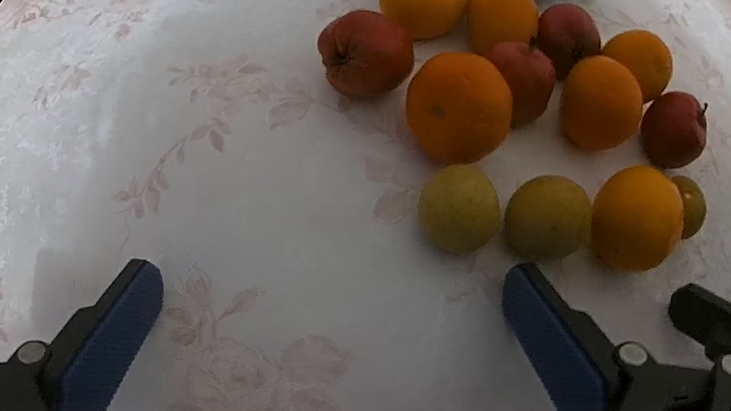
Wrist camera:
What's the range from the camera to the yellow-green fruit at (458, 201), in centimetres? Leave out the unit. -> 10.7
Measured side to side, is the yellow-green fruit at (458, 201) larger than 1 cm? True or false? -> True
